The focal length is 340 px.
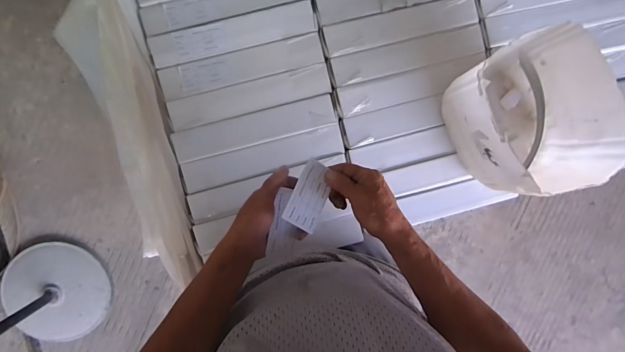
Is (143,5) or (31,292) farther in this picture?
(31,292)

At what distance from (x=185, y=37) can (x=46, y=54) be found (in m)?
1.148

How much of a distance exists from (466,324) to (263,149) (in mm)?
433

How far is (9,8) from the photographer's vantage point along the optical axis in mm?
1296

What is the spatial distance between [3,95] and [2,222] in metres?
0.510

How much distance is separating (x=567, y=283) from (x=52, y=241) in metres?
2.353

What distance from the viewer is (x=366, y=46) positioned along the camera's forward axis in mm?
652

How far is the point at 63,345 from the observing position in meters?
1.405

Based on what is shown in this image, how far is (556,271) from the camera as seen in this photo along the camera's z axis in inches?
65.31

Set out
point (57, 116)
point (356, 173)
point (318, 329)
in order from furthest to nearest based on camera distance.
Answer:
point (57, 116)
point (356, 173)
point (318, 329)

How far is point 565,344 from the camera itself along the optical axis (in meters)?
1.710

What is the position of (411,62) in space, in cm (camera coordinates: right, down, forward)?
(19.1, -22.0, 66.0)

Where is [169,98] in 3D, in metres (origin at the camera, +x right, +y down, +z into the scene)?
(-0.268, -0.144, 0.624)

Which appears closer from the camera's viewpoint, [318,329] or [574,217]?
[318,329]

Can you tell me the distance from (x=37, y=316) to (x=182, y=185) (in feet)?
3.950

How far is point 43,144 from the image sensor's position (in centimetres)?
133.3

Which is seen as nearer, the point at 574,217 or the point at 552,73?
the point at 552,73

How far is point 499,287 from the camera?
1.601m

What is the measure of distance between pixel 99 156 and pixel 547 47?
1514mm

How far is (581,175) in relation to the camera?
561mm

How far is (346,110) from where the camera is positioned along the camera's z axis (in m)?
0.656

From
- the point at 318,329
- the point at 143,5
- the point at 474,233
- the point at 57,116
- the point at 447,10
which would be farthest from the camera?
the point at 474,233

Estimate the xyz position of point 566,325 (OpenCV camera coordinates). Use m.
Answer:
(1.271, 0.750, 1.703)
